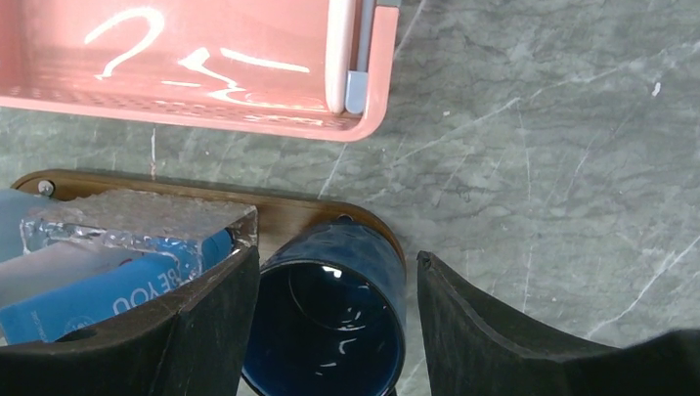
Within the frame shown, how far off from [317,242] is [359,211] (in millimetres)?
65

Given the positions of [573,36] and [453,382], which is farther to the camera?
[573,36]

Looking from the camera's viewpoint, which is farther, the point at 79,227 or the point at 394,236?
the point at 394,236

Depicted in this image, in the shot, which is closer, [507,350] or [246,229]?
[507,350]

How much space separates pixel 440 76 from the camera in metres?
0.281

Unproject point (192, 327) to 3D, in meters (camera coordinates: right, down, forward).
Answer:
(-0.033, 0.027, 0.087)

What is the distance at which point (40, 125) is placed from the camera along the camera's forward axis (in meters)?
0.330

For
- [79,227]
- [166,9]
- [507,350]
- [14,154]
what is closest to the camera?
[507,350]

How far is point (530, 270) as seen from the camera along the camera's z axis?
298 mm

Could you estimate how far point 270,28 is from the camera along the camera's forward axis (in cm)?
28.7

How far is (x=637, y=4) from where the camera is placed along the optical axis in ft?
0.840

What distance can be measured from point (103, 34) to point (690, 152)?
407 mm

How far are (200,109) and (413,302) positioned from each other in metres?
0.199

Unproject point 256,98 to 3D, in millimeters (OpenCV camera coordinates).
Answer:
(-65, -70, 299)

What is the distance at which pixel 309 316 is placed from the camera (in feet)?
0.941

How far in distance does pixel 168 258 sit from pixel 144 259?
0.47 inches

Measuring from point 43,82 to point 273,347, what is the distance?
0.265 m

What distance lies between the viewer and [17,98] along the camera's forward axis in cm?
23.8

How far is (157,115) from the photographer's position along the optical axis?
226 mm

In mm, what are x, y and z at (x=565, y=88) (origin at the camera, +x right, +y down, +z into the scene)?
(138, -70, 271)

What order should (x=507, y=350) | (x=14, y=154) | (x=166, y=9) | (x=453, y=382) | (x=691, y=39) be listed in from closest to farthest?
(x=507, y=350) → (x=453, y=382) → (x=691, y=39) → (x=166, y=9) → (x=14, y=154)

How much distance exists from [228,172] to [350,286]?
0.408 ft

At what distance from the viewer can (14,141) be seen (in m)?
0.336
